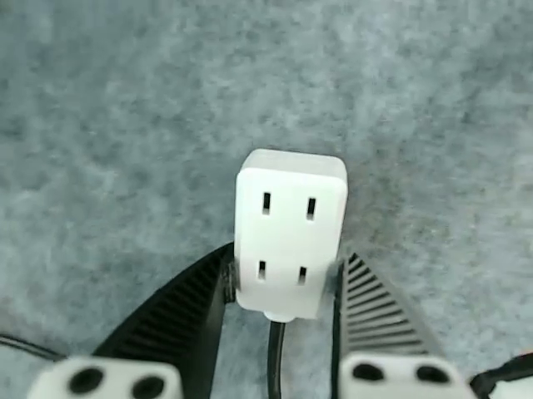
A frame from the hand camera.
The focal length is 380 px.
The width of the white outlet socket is 0.030 meters.
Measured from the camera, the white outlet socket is 0.105 meters away.
